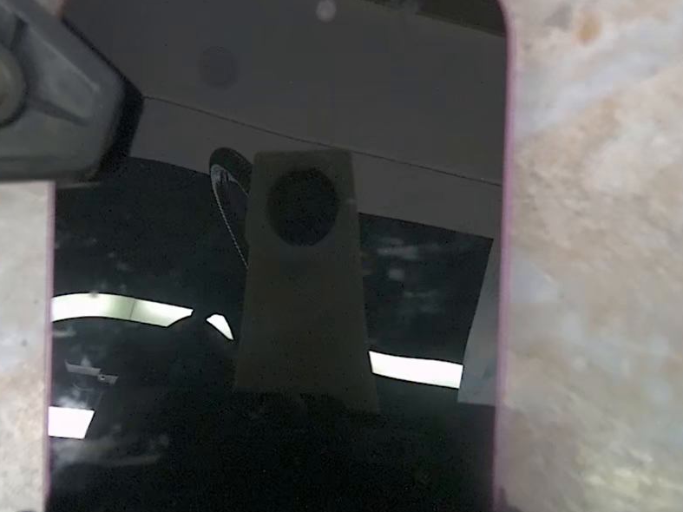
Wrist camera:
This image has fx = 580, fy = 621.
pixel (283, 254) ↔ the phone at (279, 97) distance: 2.5 centimetres
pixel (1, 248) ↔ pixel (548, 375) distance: 10.5 centimetres
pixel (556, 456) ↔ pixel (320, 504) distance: 4.0 centimetres
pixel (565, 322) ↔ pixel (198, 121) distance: 6.9 centimetres
